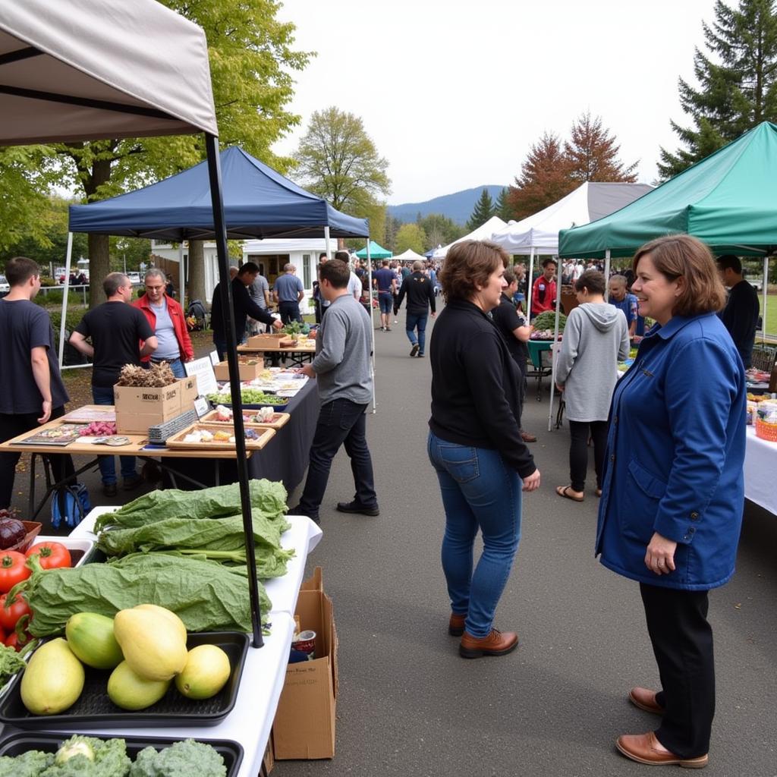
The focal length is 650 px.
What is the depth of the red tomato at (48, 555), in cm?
231.6
